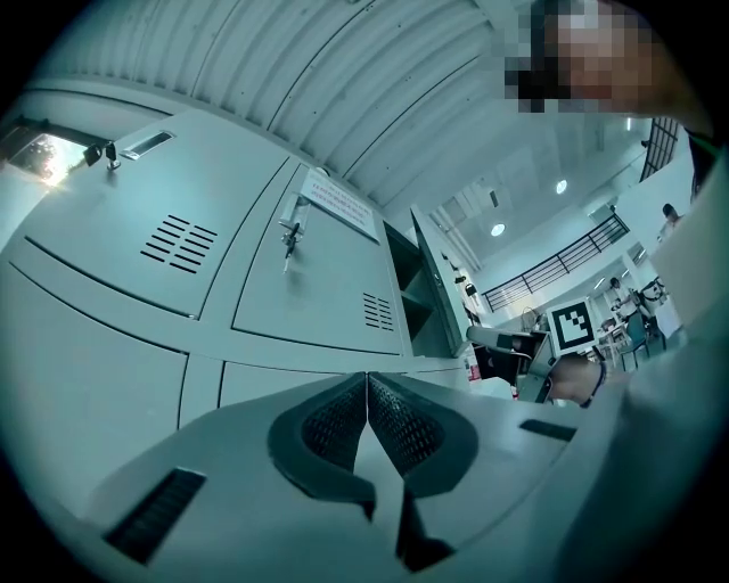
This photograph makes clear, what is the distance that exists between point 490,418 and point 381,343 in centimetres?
22.1

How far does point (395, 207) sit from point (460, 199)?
11.900ft

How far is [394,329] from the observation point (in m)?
0.31

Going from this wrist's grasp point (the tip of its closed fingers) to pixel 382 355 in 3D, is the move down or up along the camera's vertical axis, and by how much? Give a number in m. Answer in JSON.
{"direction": "down", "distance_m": 0.048}

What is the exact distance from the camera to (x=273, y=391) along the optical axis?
0.14m

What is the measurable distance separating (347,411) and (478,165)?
1713 mm

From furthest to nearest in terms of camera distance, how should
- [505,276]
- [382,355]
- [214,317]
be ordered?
[505,276], [382,355], [214,317]

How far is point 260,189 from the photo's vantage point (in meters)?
0.23

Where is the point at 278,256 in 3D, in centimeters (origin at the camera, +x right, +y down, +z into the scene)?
(-11.1, -4.3, 20.9)

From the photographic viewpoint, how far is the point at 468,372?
0.52 meters

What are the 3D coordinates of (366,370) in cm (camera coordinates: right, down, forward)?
(0.3, 11.0, 22.1)

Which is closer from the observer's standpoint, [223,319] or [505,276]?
[223,319]

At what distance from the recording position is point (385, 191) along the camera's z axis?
1.52 meters

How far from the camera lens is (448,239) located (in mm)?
4932

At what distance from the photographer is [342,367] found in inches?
7.84

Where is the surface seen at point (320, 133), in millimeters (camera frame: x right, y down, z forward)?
(-331, -1202, 1033)

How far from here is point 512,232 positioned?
4403 mm

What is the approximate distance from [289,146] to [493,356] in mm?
1658

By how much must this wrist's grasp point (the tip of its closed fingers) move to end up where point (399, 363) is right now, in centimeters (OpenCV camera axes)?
(5.1, 7.1, 16.3)

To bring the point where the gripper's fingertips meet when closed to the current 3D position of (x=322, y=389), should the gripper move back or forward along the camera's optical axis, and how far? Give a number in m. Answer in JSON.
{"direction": "back", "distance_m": 0.029}

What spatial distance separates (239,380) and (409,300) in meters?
0.48

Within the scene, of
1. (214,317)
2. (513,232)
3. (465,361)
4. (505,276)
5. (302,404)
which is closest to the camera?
(302,404)

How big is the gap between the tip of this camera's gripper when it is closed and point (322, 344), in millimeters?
105

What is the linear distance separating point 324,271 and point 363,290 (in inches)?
3.16

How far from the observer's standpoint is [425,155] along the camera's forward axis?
1220mm

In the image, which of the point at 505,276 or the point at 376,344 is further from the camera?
the point at 505,276

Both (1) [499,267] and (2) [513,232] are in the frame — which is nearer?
(2) [513,232]
